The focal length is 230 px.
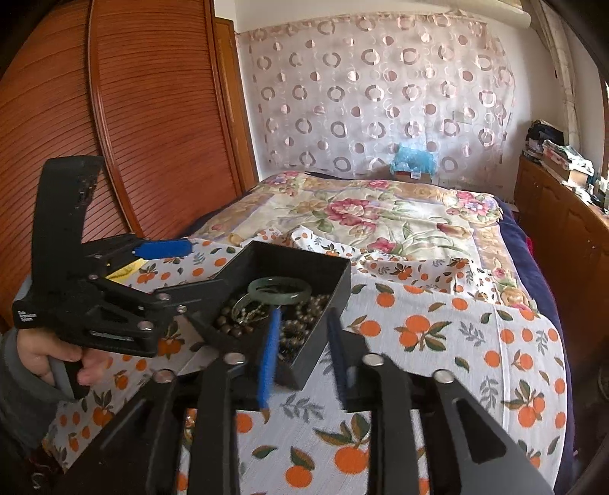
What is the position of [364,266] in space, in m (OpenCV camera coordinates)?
(0.184, 0.030, 0.694)

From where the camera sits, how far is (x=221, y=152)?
1.151 m

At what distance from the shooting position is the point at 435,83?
1.202 meters

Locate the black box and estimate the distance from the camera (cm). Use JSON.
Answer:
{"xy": [316, 349], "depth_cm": 19.2}

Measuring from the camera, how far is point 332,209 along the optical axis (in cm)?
108.4

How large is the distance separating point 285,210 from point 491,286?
946mm

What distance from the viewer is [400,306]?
0.800ft

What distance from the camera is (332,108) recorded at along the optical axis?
65.73 inches

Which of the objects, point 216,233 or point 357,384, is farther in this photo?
point 216,233

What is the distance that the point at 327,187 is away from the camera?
50.76 inches

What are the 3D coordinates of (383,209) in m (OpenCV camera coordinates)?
(0.374, -0.220, 1.030)

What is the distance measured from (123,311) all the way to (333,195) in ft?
3.903

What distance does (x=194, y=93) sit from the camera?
2.818 ft

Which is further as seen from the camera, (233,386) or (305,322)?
(305,322)

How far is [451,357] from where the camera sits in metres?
0.182

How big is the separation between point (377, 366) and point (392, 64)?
202.7 cm

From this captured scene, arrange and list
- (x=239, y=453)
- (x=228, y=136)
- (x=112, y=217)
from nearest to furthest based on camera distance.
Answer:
(x=239, y=453), (x=112, y=217), (x=228, y=136)

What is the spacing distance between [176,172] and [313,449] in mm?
1114

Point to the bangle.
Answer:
[280,291]
